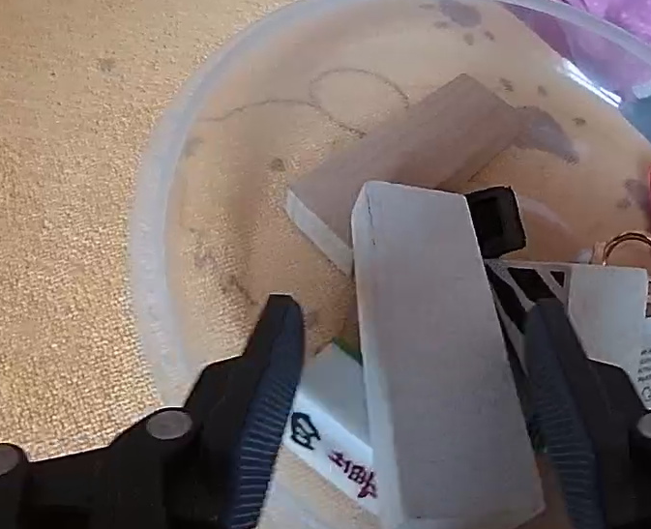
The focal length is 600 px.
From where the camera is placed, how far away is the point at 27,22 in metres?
0.225

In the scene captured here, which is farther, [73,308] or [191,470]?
[73,308]

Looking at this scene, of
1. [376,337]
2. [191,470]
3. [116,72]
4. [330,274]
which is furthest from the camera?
[116,72]

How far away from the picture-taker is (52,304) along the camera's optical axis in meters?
0.167

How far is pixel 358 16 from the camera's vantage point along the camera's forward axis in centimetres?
21.3

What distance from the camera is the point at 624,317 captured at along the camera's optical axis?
0.447 feet

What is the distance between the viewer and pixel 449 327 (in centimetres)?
13.0

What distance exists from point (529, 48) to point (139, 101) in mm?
168

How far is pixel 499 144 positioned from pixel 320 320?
10.0 centimetres

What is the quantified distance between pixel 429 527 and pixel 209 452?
0.048m

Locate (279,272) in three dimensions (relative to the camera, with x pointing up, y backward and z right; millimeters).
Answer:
(-3, -181, -14)

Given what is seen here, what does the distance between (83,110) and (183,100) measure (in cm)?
6.1

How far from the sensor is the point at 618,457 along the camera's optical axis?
0.238 ft

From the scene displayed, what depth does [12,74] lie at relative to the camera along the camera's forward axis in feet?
0.686

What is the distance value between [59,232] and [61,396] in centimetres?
5.4

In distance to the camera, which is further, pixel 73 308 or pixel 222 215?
pixel 222 215

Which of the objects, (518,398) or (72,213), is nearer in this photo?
(518,398)

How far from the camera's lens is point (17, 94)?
20.4 centimetres

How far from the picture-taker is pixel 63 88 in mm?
209

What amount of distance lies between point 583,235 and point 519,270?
71mm

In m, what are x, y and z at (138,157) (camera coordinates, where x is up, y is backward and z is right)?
(0.035, -0.197, -0.065)

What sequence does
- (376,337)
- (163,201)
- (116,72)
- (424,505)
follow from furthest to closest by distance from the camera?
(116,72) → (163,201) → (376,337) → (424,505)

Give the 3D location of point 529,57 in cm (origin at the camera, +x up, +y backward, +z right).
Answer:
(9.1, -24.4, 9.1)
